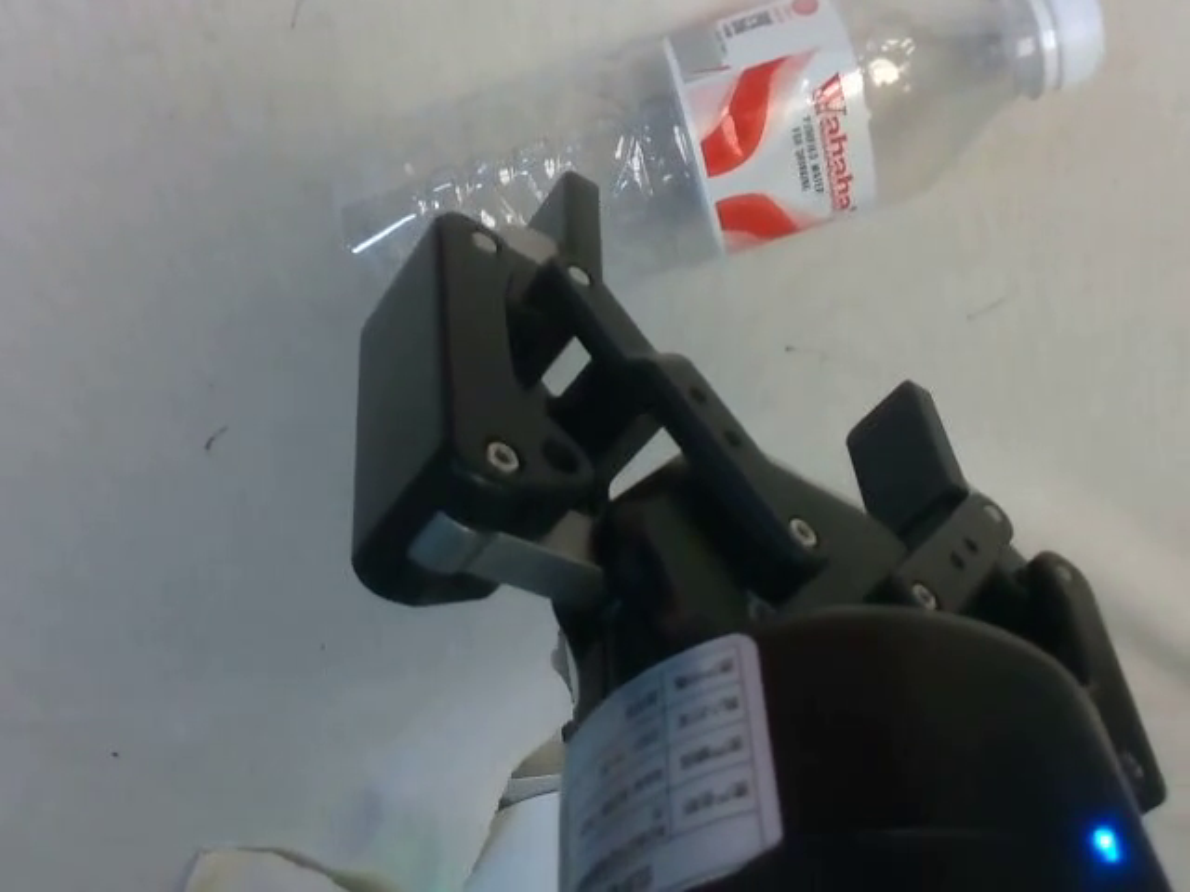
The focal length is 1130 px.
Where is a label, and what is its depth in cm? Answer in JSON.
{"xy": [770, 82], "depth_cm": 31.1}
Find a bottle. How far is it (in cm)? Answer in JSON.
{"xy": [750, 129], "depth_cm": 31.5}
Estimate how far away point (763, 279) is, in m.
0.414
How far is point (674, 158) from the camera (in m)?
0.320
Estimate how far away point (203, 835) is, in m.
0.604
